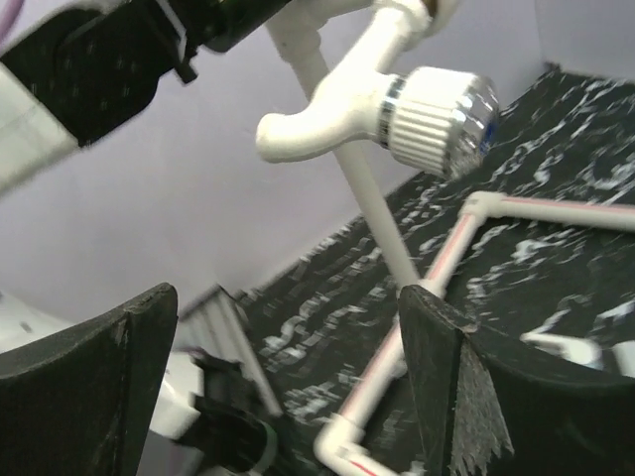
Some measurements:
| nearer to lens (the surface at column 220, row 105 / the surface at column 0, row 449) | surface at column 0, row 449 |
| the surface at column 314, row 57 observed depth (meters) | 0.315 |
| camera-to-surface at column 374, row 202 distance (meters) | 0.404 |
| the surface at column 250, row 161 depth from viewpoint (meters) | 0.671 |
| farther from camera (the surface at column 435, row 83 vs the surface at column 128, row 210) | surface at column 128, row 210 |
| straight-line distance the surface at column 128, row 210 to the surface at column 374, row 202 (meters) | 0.397 |
